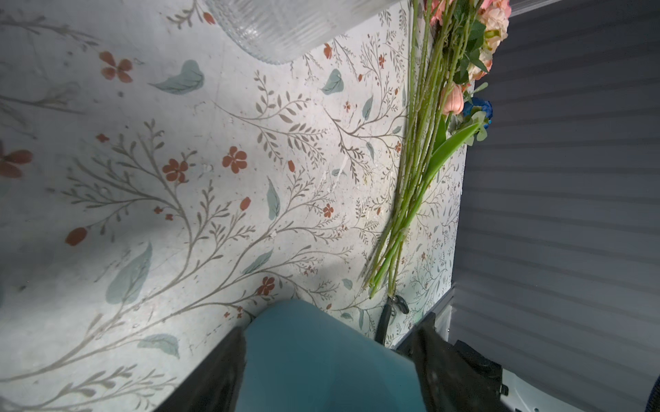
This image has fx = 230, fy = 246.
- If one arm comes in from the left edge of the photo and another from the right, which arm is nearer to the floral table cover near (x=198, y=170), right or left?
a: left b: right
- a
- Is the floral table cover near (x=198, y=170) closer to the left or right edge of the photo?
a: right b: left
- b
